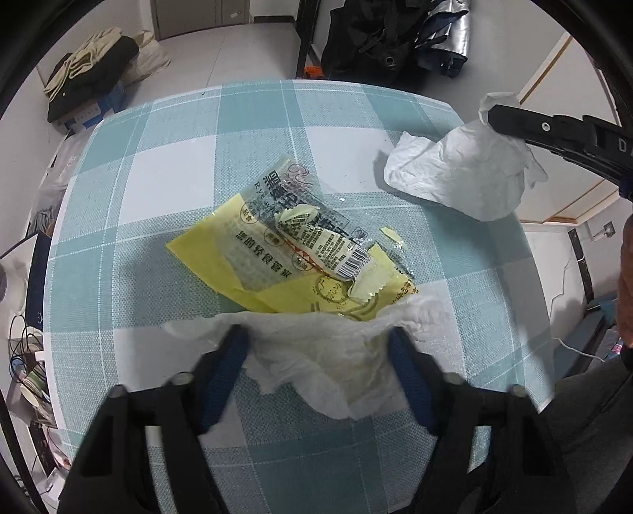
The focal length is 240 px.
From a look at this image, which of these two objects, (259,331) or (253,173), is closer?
(259,331)

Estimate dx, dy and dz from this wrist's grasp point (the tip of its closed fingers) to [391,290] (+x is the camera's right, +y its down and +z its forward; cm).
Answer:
(4.3, -2.3, 0.3)

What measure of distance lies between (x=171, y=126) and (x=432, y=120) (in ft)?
0.85

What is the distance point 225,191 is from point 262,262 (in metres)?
0.06

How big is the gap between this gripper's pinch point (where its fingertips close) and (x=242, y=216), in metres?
0.08

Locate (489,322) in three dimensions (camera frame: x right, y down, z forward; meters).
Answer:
(0.131, 0.040, 0.147)

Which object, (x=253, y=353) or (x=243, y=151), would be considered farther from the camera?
(x=243, y=151)

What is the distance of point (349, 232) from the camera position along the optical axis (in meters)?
0.15

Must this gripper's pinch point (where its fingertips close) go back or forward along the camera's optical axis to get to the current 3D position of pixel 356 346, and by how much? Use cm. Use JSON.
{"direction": "back", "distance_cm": 1.9}

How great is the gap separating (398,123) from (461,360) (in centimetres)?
21.1

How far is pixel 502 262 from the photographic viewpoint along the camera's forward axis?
0.544 feet

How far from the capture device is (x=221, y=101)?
0.17 metres

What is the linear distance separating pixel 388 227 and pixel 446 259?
0.05m

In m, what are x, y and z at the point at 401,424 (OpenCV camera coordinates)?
(0.051, 0.093, 0.118)

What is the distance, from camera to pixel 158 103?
161 millimetres

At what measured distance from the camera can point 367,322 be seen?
0.385 ft

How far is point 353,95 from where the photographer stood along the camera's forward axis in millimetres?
198

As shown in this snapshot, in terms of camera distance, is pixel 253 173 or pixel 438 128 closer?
pixel 253 173

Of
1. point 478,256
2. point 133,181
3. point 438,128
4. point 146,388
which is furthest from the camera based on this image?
point 438,128

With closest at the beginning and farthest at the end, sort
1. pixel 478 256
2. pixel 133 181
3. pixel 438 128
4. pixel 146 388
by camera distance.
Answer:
1. pixel 146 388
2. pixel 133 181
3. pixel 478 256
4. pixel 438 128

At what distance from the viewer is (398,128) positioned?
19.2cm

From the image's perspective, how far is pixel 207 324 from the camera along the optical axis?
0.374ft

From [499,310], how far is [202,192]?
236 mm

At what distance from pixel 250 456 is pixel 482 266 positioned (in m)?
0.20

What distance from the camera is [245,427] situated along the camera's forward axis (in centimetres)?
10.6

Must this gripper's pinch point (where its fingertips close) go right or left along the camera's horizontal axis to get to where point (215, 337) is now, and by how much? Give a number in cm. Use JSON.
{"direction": "left", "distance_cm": 5.1}

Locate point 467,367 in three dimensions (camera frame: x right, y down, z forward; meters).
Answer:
(0.104, 0.067, 0.134)
